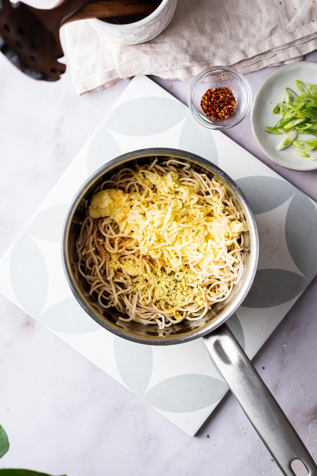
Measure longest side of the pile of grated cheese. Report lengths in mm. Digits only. 123
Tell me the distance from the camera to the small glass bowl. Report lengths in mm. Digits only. 542
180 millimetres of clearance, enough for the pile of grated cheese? Yes
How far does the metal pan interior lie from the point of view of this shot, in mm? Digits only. 487
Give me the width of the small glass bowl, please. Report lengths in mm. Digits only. 60
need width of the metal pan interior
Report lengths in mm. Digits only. 154
